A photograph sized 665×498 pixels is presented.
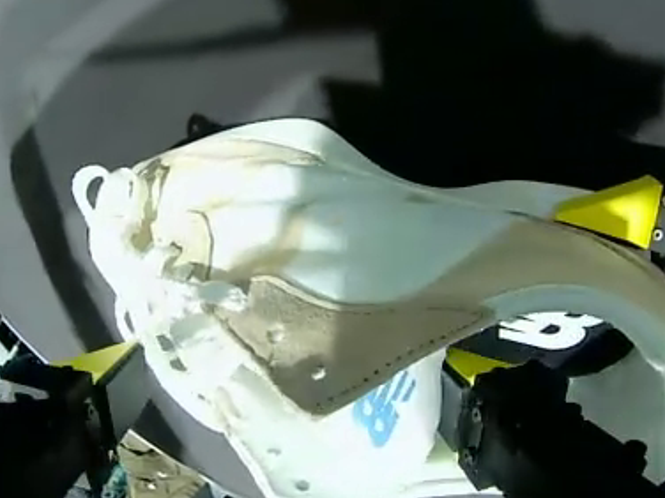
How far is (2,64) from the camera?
257 millimetres

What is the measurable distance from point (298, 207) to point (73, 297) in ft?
1.14

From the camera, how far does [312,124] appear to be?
159 millimetres

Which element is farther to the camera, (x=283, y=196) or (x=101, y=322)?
(x=101, y=322)

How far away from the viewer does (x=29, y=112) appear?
25.6cm

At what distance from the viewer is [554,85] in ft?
0.40

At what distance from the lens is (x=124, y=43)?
187 millimetres

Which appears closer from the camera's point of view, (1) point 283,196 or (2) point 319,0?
(1) point 283,196

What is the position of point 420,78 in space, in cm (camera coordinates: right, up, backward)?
(3.8, 7.0, -14.2)

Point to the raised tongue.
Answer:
(386,460)

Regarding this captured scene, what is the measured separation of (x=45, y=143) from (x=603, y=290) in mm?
389

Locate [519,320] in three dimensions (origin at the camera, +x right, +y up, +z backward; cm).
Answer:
(6.8, -2.7, -12.2)

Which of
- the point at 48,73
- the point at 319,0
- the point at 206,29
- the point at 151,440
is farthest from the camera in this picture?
the point at 151,440

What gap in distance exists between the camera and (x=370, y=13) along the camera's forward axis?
13.7cm

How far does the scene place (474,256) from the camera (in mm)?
86

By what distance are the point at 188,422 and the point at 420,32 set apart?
364 millimetres

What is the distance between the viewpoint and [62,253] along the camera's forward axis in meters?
0.30

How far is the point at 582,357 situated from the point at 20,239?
1.776 feet
